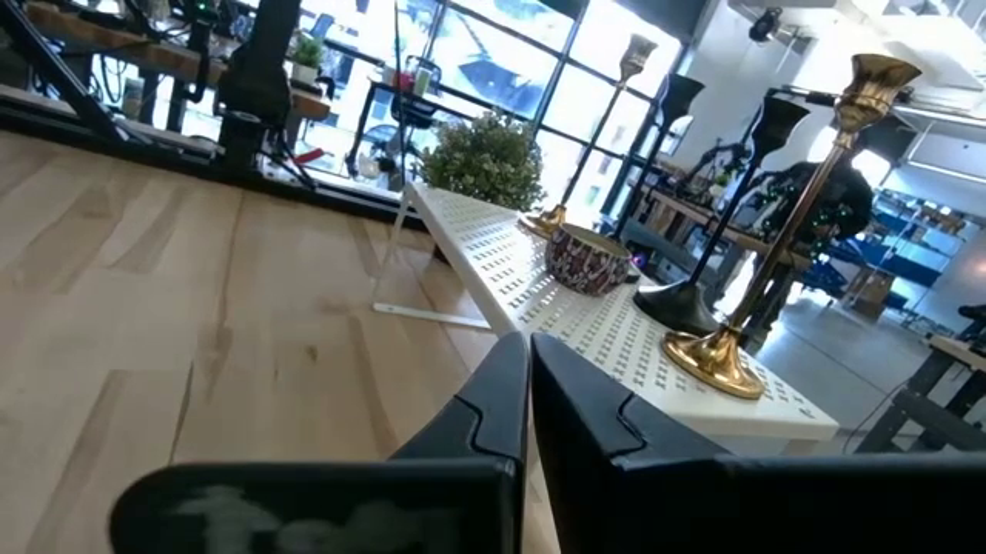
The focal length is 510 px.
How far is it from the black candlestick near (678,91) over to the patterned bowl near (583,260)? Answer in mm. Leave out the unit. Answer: 165
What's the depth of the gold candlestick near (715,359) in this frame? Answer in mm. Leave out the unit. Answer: 307
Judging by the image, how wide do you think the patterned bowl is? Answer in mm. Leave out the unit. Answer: 60
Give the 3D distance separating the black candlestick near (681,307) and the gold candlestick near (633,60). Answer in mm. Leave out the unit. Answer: 210
